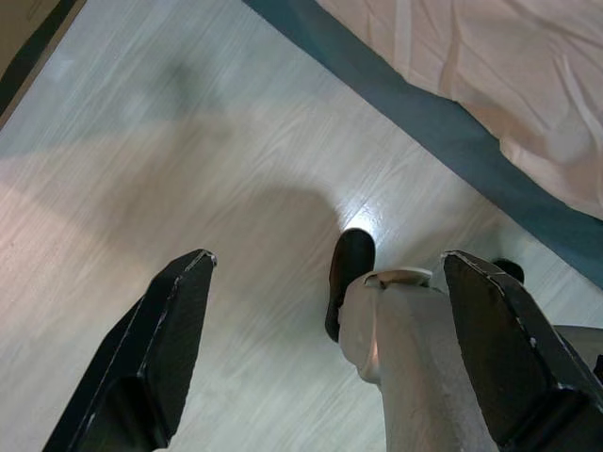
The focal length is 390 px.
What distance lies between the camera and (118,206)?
2.020 feet

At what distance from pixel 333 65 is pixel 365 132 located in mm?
116

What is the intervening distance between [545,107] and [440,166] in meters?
0.286

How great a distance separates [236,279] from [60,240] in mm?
293

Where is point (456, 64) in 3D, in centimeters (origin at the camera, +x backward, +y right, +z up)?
(-35.2, 14.3, 14.6)

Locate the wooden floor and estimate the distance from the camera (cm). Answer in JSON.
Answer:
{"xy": [188, 169], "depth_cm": 61.0}

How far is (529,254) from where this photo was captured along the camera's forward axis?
2.076 ft

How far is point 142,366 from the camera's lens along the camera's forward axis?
0.067 meters

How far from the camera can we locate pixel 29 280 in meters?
0.619

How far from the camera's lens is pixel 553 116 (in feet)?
1.072

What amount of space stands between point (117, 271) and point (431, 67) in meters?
0.548

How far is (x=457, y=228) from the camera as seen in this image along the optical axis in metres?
0.622

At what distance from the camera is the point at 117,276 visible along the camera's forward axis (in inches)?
24.42

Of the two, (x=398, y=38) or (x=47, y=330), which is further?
(x=47, y=330)

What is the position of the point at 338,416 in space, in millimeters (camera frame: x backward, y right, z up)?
(-648, 62, -336)

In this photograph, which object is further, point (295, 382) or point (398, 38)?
point (295, 382)

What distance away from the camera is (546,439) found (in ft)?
0.234

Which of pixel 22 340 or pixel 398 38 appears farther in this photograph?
pixel 22 340
